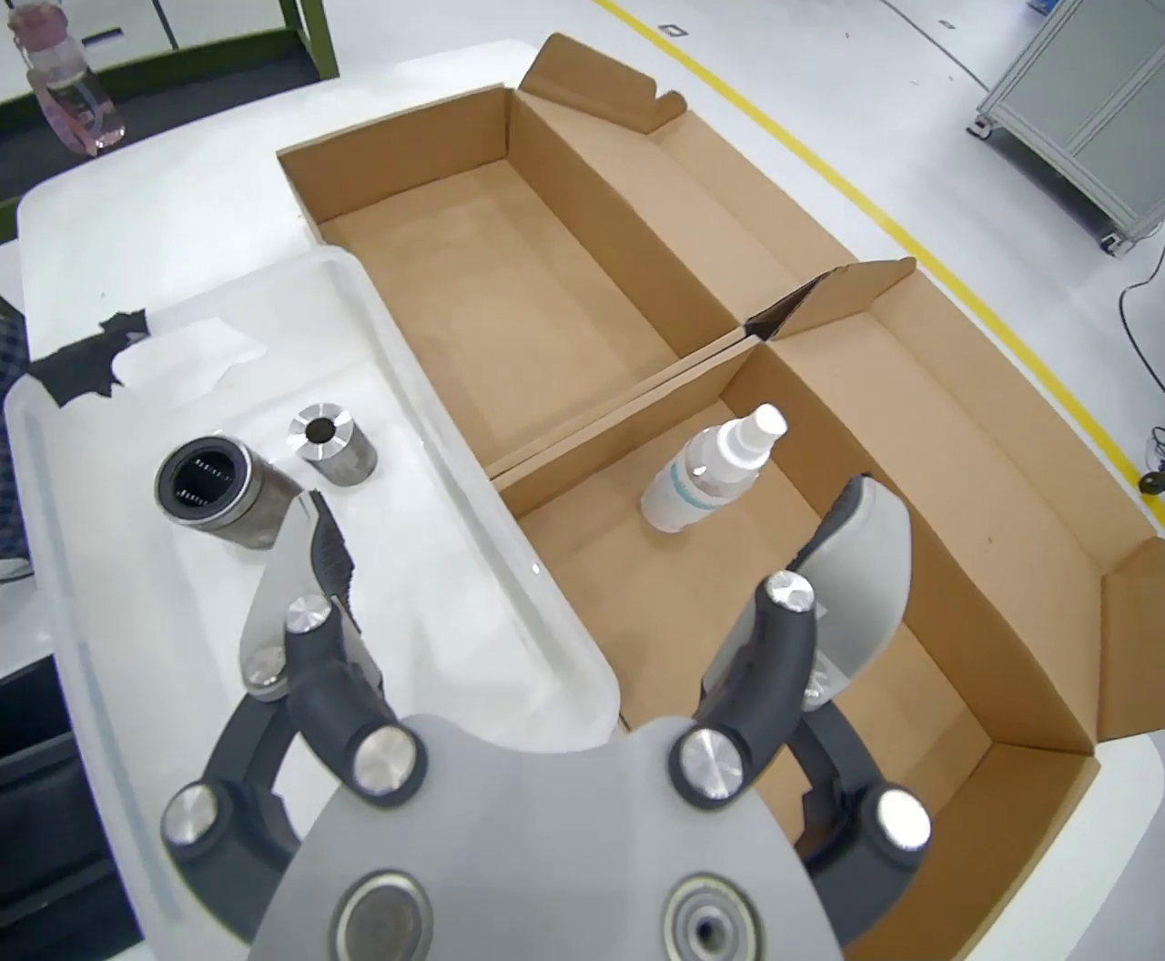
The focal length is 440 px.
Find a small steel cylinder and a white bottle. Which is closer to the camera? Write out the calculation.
Small steel cylinder: at (325, 435), depth ≈ 26.2 cm
White bottle: at (717, 465), depth ≈ 20.9 cm
Compare the depths: 20.9 < 26.2
Closer to the camera: white bottle
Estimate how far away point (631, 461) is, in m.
0.319
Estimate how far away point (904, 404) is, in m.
0.320
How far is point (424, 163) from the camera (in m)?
0.386
